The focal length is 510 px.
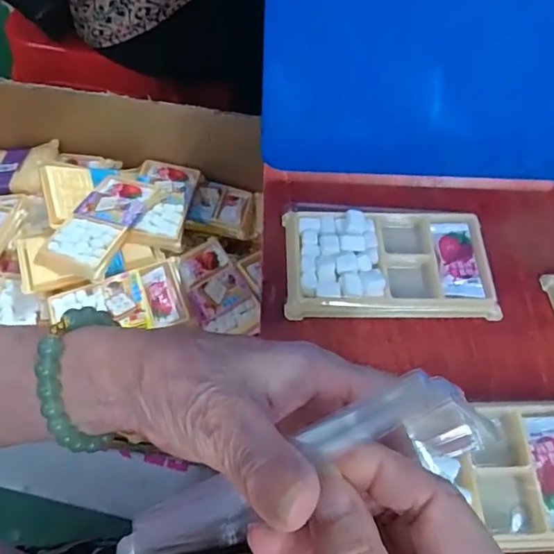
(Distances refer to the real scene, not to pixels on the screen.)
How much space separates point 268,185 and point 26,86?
358 mm

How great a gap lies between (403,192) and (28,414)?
0.279 meters

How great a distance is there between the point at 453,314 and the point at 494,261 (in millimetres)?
58

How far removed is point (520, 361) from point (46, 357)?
0.905ft

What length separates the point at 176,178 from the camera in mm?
619

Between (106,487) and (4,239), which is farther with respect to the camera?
(106,487)

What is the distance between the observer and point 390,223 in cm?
35.4

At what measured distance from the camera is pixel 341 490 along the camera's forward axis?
16.3 cm

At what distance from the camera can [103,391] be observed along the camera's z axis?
0.701ft

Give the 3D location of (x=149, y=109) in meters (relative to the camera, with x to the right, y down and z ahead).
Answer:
(-0.142, -0.186, 0.570)

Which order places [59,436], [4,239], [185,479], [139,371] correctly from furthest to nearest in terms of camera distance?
[185,479] > [4,239] > [59,436] > [139,371]

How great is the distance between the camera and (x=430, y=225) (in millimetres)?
353

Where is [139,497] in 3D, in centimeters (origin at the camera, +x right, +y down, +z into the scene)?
(-16.7, 26.6, 62.0)

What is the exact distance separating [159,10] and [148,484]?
59.3 centimetres

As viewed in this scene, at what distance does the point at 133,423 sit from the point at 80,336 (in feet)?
0.145

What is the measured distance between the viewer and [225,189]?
0.647 meters

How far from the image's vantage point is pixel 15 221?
563 mm

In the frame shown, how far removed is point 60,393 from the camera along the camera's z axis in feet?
0.745

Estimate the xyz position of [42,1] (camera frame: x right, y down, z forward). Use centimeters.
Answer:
(-29.8, -35.0, 65.1)

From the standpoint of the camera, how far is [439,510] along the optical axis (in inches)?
5.98

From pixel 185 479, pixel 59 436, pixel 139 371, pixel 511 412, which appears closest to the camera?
pixel 139 371

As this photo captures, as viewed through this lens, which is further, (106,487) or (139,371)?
(106,487)

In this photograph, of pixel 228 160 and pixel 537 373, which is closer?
pixel 537 373
